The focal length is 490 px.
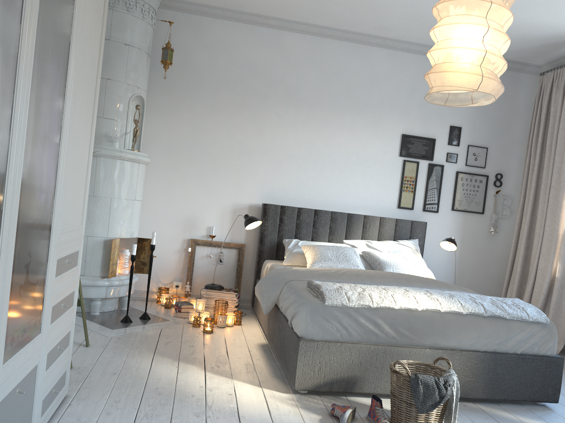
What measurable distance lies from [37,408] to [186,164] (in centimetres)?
306

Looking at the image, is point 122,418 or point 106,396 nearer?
point 122,418

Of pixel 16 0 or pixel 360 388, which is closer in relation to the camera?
pixel 16 0

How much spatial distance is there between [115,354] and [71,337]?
748mm

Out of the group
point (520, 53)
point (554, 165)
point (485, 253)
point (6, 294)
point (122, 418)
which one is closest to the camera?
point (6, 294)

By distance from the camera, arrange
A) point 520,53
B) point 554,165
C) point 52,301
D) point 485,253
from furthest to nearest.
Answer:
point 485,253
point 520,53
point 554,165
point 52,301

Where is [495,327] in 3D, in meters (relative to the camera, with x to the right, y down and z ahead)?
(1.24, 0.63, 2.86)

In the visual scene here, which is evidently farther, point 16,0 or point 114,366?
point 114,366

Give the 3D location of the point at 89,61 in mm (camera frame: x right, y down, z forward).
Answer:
(-834, -689, 2116)

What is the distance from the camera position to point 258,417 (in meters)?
2.37

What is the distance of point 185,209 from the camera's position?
4.70 m

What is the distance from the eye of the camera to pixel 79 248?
7.52 feet

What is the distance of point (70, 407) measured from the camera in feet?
7.38

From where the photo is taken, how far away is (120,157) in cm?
387

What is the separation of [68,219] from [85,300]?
6.87ft

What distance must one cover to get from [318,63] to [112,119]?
2.10m

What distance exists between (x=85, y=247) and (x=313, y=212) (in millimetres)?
2079

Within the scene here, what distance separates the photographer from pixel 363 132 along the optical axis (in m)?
4.96

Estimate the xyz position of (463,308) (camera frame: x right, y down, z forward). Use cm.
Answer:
(106, 52, 287)

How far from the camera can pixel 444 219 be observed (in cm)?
514

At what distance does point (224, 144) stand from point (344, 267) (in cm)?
169

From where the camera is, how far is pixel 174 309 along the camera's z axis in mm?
4293

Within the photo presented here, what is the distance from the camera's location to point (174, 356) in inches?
123
